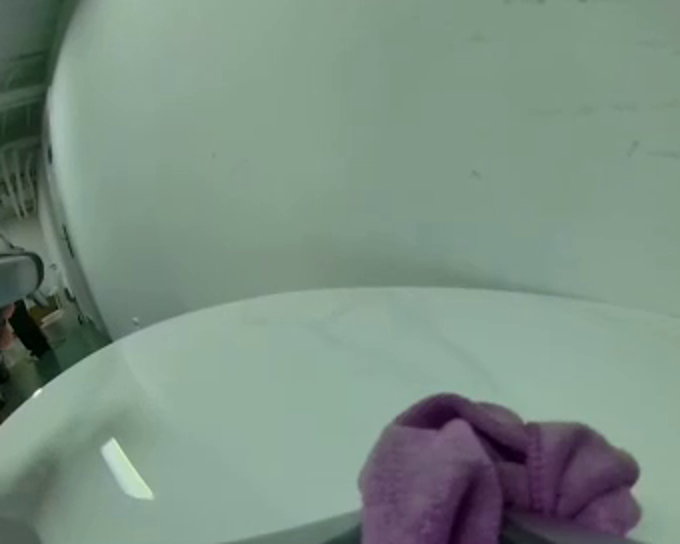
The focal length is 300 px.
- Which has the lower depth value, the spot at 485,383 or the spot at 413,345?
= spot at 485,383
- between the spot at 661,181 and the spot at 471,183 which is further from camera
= spot at 471,183
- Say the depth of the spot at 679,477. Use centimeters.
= 6.0
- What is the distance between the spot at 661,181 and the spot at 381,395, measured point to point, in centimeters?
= 32.0
